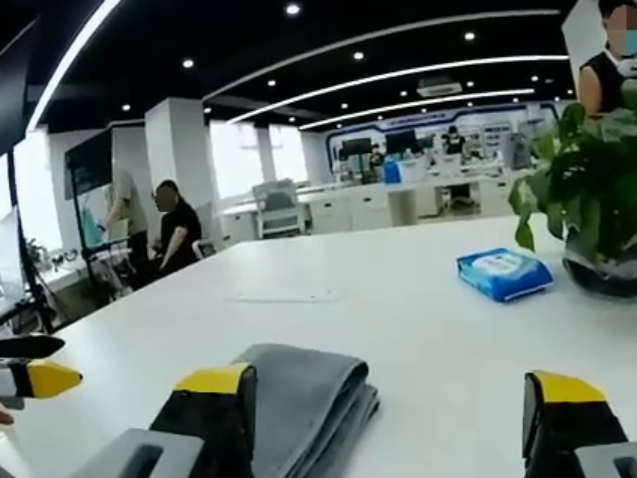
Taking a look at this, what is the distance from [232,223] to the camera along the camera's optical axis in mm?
3458

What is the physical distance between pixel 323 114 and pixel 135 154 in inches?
128.72

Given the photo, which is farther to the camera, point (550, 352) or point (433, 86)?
point (433, 86)

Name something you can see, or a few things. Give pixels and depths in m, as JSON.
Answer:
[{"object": "towel", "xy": [298, 429], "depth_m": 0.231}]

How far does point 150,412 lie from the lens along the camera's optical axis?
31.9cm

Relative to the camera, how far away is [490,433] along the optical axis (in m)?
0.20

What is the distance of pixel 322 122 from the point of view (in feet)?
17.58

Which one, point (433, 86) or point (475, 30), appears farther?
point (433, 86)

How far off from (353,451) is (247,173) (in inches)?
223.72

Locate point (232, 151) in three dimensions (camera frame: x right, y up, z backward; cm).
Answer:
(-157.6, 151.2, -534.5)

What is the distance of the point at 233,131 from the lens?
5378 millimetres

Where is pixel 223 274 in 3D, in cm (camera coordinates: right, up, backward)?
(-28.8, -10.6, -91.9)

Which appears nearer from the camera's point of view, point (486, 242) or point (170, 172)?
point (486, 242)

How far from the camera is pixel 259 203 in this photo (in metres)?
3.17

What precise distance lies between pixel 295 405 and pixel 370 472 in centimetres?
9.0

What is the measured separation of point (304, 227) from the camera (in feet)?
10.10

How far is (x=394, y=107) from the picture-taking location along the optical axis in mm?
4963

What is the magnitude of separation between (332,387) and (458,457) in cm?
12.6
